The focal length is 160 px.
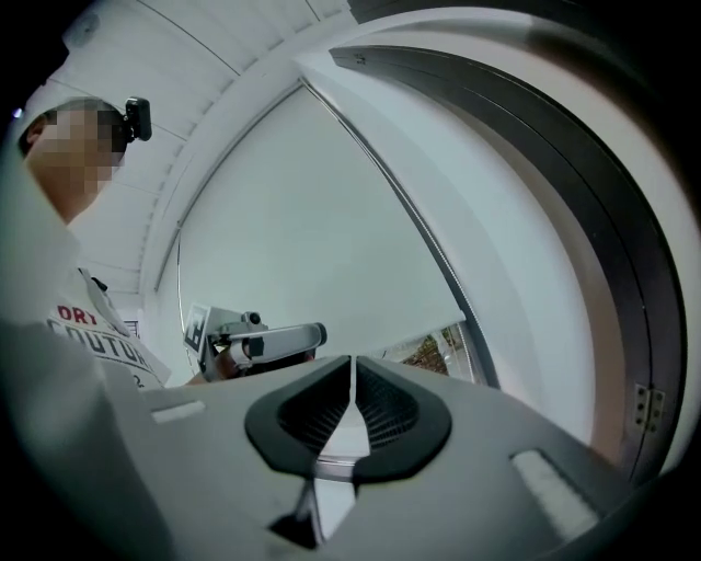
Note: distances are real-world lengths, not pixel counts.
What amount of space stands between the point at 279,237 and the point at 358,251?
34.3cm

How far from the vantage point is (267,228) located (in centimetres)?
64.7

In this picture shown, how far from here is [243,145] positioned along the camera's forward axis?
34.77 inches

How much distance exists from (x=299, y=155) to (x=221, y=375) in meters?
0.830

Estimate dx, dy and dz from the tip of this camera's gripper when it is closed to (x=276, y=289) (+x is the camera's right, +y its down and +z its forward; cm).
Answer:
(-29.7, 0.2, 48.9)

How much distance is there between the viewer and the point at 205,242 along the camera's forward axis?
2.960 ft

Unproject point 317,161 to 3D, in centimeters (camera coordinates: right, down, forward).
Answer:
(-15.9, -46.4, 58.9)

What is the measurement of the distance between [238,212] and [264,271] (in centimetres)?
44.3

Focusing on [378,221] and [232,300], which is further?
[232,300]

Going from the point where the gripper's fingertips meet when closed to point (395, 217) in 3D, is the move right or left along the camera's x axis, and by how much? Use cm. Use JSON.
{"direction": "right", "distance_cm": 12.3}

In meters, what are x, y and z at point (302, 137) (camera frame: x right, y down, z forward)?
(-0.258, -0.669, 0.645)

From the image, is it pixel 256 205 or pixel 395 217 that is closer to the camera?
pixel 395 217

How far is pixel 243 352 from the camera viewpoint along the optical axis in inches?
5.67

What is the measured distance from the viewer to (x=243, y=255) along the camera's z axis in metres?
0.696

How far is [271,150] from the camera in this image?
2.379 feet

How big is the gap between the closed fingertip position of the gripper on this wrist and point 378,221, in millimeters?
434

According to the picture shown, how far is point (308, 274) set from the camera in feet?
1.799

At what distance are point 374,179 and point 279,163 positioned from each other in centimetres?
52.2

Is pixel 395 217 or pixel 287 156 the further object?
pixel 287 156

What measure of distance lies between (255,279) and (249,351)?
0.602m

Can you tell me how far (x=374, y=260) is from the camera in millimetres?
473

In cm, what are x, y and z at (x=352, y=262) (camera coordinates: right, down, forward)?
(-1.2, -3.9, 49.6)

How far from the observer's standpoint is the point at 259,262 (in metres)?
0.647

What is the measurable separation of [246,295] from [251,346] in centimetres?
65.0
